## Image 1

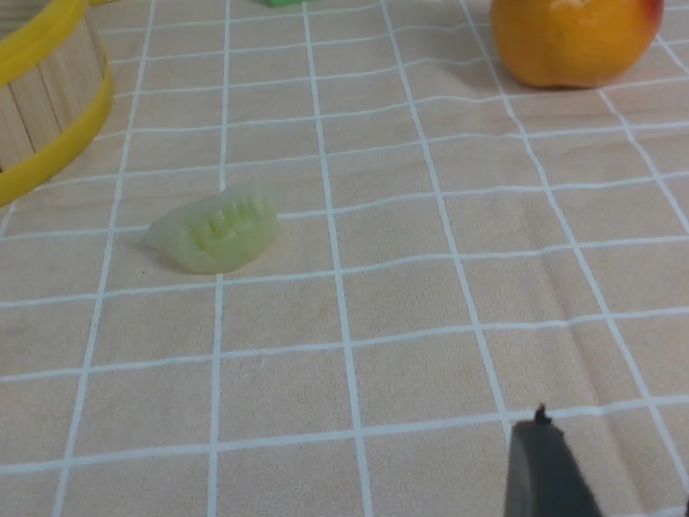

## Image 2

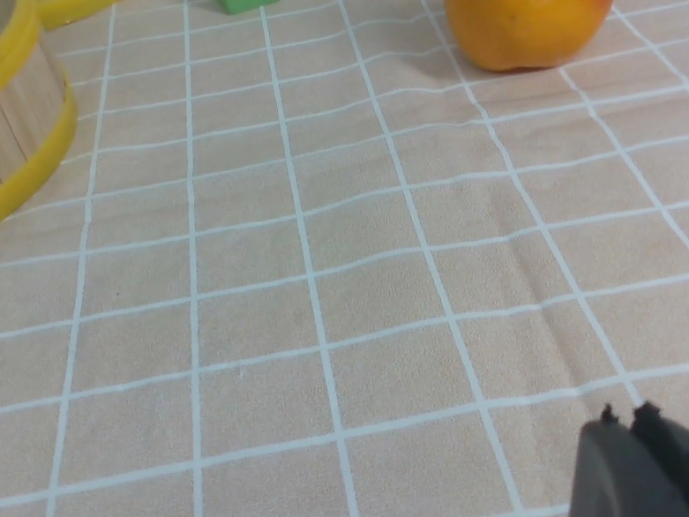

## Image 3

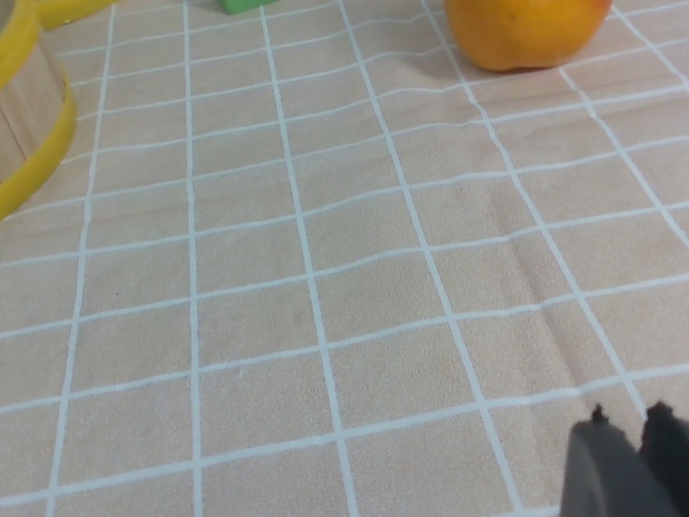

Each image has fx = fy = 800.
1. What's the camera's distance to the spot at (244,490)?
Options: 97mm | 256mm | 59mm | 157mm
256mm
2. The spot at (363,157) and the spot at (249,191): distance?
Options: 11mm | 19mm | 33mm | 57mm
57mm
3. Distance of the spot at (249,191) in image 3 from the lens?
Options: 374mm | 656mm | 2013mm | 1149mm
374mm
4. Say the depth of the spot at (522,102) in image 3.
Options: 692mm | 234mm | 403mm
403mm
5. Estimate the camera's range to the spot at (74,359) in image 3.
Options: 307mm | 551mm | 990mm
307mm
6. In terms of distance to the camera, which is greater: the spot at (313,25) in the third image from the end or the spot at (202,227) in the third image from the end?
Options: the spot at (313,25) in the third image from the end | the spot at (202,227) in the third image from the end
the spot at (313,25) in the third image from the end
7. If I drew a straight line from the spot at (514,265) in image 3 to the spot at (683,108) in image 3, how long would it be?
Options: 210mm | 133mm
133mm
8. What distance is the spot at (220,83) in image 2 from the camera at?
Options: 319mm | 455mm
455mm
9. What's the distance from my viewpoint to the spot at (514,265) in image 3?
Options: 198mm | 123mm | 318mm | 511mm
318mm
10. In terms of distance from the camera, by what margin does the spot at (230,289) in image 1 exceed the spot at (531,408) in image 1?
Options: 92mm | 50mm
50mm
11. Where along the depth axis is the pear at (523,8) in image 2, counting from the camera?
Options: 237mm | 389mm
389mm
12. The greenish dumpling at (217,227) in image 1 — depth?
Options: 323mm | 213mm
323mm
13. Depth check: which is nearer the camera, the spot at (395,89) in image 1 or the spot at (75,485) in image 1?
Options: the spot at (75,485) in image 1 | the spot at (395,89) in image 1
the spot at (75,485) in image 1
